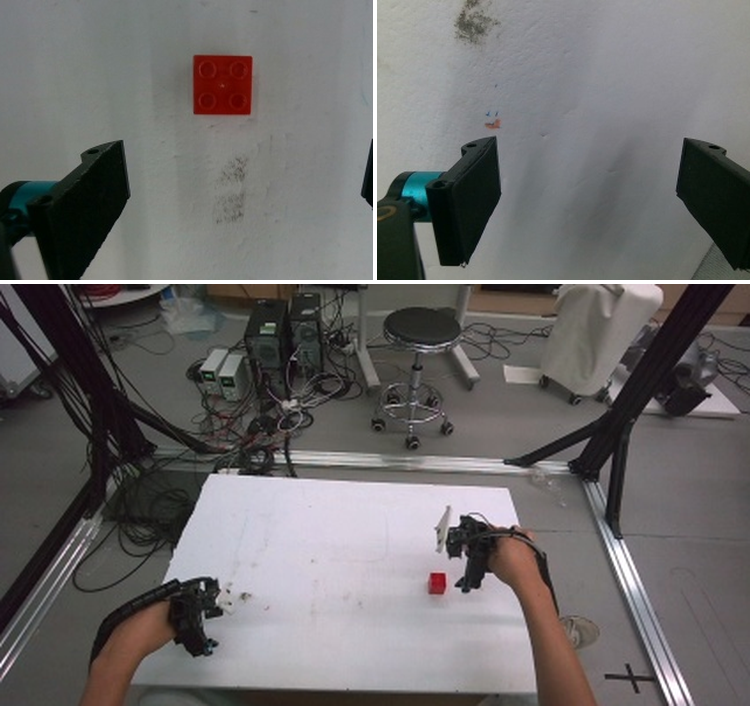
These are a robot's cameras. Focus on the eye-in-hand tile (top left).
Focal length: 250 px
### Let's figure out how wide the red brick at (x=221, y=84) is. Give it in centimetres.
approx. 3.0 cm

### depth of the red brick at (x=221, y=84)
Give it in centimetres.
approx. 13.4 cm

